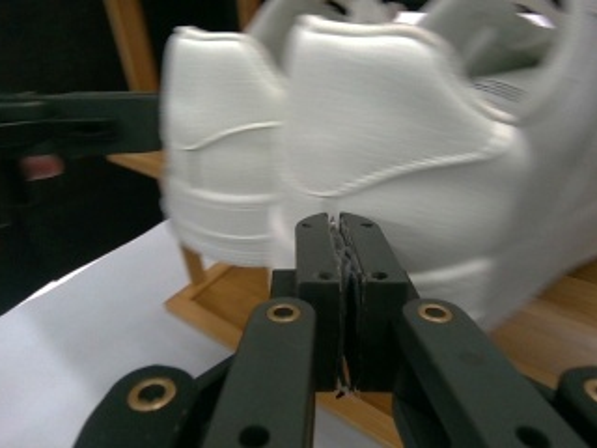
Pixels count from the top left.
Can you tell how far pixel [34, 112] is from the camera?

Depth: 16.3cm.

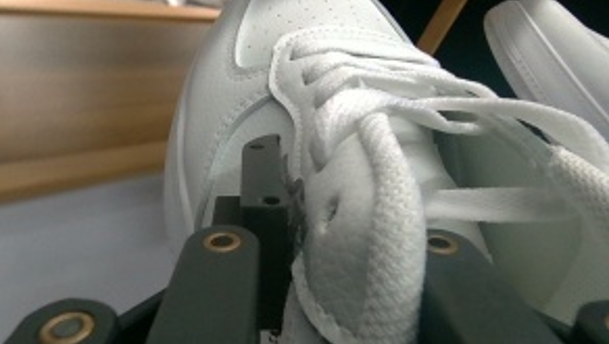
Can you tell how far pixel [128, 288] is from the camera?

Depth: 22.5cm.

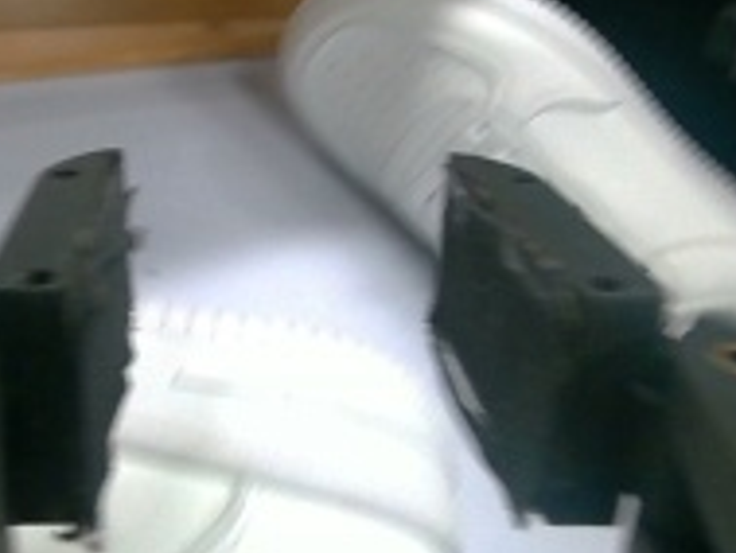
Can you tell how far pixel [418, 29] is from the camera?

Depth: 34.7cm.

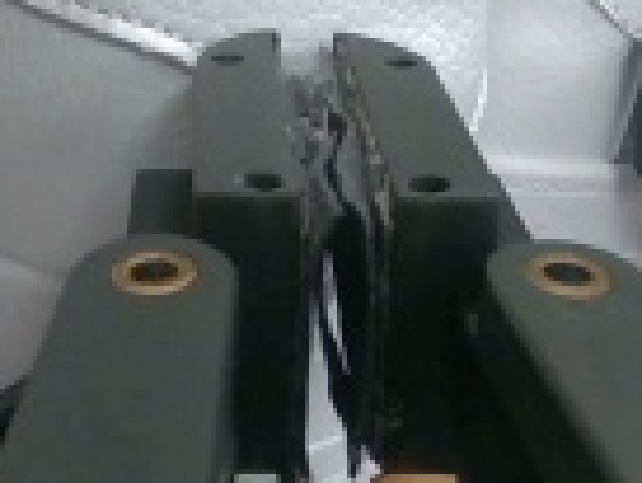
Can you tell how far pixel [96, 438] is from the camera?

Depth: 6.0cm.

